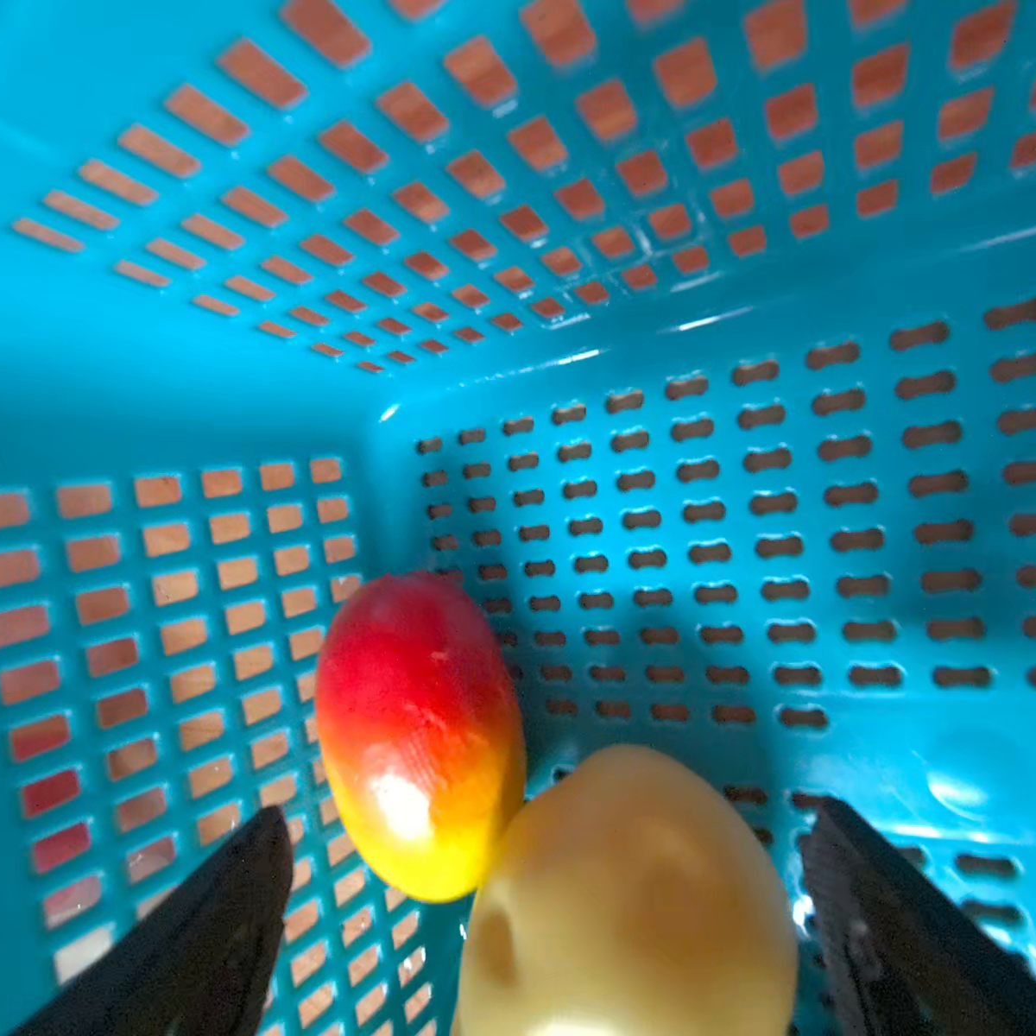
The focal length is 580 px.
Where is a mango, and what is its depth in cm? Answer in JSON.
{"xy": [416, 726], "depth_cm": 12.5}
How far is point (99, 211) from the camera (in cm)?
8.8
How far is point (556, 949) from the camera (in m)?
0.10
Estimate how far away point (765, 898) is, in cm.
11.0
